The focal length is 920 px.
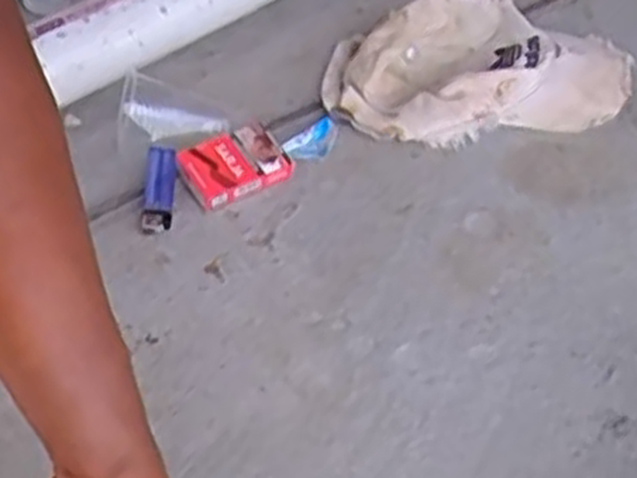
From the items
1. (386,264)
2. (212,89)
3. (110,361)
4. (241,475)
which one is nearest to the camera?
(110,361)

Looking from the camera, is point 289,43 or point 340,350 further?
point 289,43

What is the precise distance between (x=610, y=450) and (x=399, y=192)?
0.304 metres

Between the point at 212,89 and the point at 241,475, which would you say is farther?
the point at 212,89

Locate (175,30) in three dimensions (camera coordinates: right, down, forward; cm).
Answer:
(-14.4, -20.9, 94.0)

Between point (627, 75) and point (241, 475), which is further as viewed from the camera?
point (627, 75)

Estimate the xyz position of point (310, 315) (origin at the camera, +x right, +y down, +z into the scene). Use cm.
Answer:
(-0.6, 5.9, 71.0)

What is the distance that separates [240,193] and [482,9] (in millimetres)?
369

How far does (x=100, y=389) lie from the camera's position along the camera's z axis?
1.351 ft

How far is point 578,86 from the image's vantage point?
3.046ft

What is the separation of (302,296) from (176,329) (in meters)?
0.102

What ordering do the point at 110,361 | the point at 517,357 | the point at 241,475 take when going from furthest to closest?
the point at 517,357, the point at 241,475, the point at 110,361

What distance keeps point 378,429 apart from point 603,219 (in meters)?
0.314

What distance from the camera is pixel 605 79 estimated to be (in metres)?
0.930

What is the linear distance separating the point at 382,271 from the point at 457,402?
0.474 feet

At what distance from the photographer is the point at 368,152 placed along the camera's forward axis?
0.873 m

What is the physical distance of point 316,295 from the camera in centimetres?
73.4

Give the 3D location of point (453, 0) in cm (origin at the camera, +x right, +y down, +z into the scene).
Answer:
(14.2, -25.0, 98.8)

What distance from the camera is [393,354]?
2.267 ft

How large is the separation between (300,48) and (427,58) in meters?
0.137

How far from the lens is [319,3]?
1035 mm

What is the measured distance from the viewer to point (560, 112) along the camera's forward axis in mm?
918
